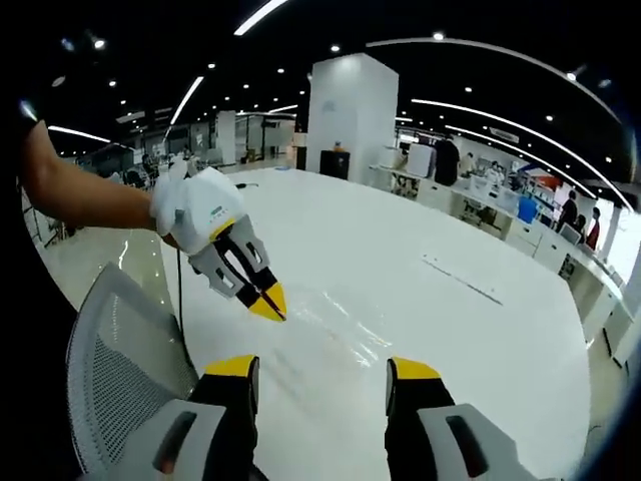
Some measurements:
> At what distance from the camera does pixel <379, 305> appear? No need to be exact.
40cm
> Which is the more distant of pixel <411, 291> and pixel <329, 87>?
Pixel <329, 87>
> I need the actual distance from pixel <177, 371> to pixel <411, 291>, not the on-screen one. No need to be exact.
47cm
